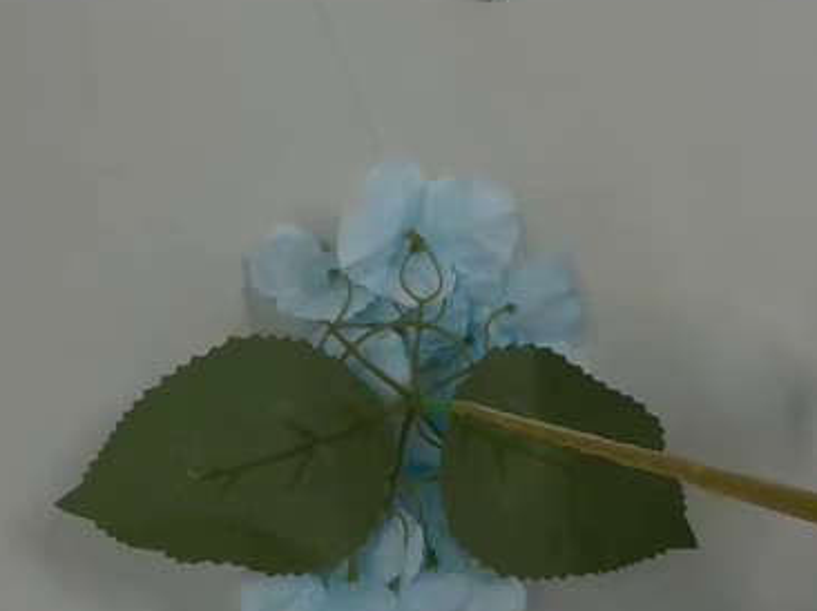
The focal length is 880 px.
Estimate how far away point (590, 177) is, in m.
0.398
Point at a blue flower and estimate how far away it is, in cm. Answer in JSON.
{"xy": [467, 230], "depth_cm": 32.5}
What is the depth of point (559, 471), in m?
0.333
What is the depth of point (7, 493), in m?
0.307
